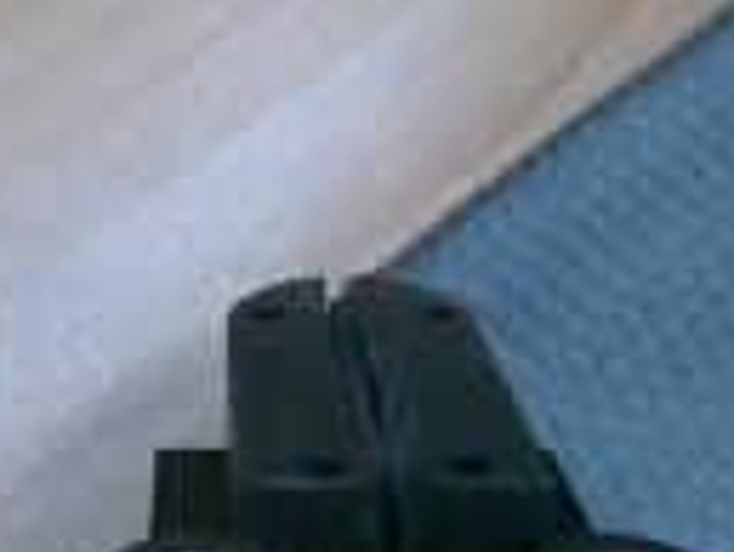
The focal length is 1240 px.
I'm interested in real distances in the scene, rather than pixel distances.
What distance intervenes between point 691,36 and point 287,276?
0.05 metres

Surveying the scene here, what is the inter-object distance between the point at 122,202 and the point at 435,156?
0.111 ft

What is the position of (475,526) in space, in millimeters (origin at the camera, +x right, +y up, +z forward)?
(6, -15, 76)

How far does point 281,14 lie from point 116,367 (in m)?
0.05

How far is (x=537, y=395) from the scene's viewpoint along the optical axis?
4.07 inches

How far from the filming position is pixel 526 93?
14.0 cm

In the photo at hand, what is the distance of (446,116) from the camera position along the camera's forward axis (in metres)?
0.14

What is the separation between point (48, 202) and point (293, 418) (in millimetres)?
51

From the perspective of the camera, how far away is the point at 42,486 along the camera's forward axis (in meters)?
0.11

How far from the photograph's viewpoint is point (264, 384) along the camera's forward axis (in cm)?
8.7

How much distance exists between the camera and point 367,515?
7.7 cm

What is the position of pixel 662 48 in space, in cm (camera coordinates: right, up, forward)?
(3.3, 2.6, 14.7)

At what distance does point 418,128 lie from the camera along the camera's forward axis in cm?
13.6

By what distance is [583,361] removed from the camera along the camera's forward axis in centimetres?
10.5

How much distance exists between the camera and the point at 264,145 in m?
0.13

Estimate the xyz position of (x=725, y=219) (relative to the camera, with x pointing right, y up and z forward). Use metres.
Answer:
(0.031, 0.005, 0.115)
